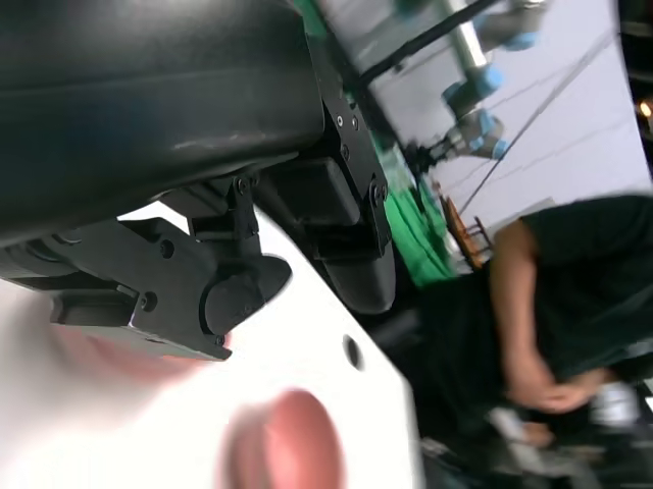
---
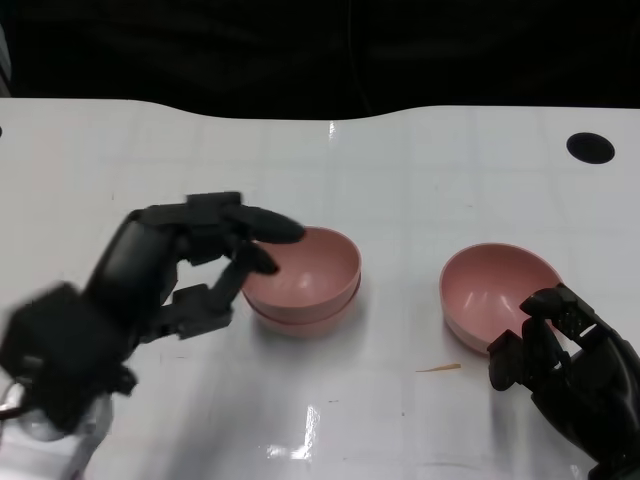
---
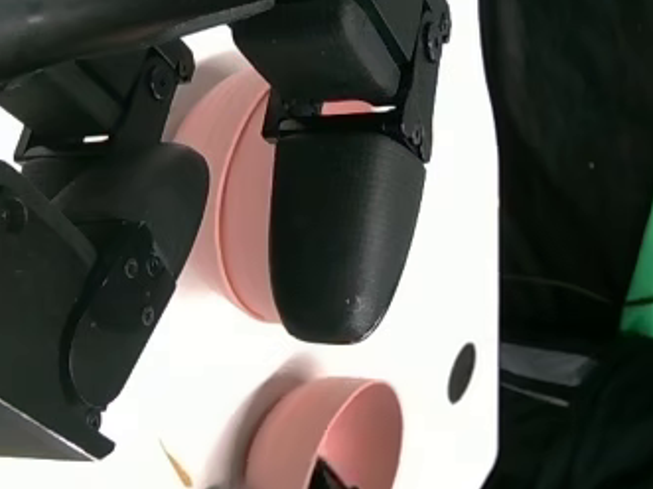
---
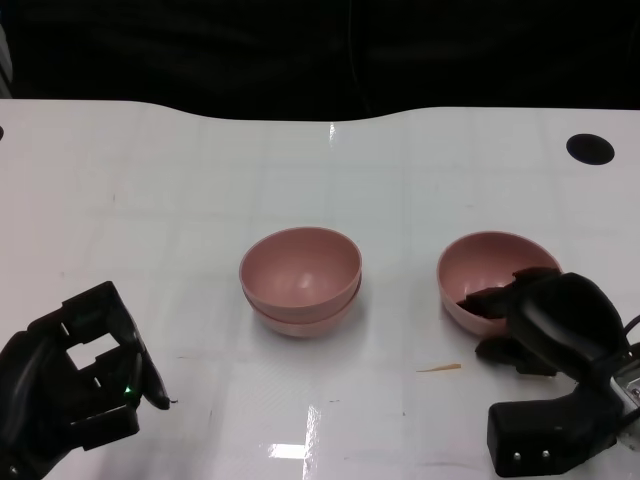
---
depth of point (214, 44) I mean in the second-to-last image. Approx. 35.0 centimeters.
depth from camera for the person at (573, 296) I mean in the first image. Approx. 83.4 centimeters.
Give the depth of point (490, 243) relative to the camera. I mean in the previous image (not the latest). Approx. 72.4 centimeters.
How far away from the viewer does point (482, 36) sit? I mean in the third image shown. Approx. 95.5 centimeters.
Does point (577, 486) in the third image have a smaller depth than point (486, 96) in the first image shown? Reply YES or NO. YES.
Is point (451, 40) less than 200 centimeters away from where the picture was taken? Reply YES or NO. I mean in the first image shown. YES.
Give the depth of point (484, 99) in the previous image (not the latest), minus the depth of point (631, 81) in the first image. -123.6 centimeters.
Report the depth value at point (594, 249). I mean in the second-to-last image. Approx. 104.7 centimeters.
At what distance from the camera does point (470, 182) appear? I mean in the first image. Approx. 200.3 centimeters.
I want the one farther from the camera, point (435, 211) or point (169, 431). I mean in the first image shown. Point (435, 211).
